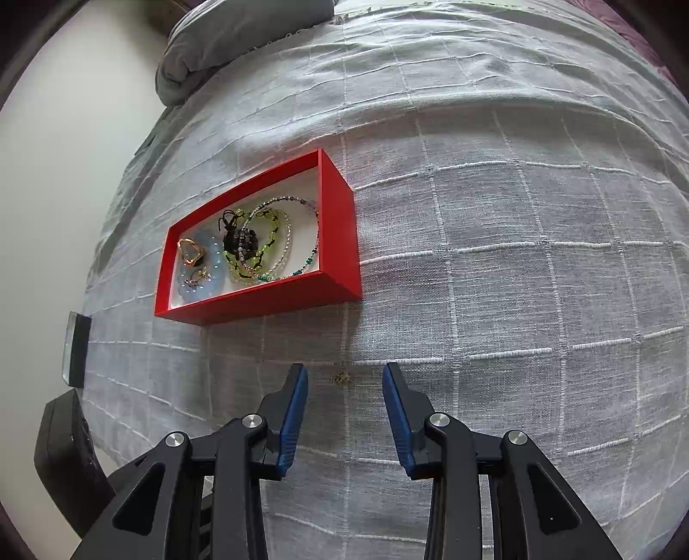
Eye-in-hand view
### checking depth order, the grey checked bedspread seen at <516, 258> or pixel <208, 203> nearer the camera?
the grey checked bedspread seen at <516, 258>

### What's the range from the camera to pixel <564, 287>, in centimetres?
13.0 cm

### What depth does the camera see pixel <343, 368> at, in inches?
6.9 in

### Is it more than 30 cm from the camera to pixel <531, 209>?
no

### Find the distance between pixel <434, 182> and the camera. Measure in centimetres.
18.0 cm

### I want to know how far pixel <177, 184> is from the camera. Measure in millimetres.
350 mm

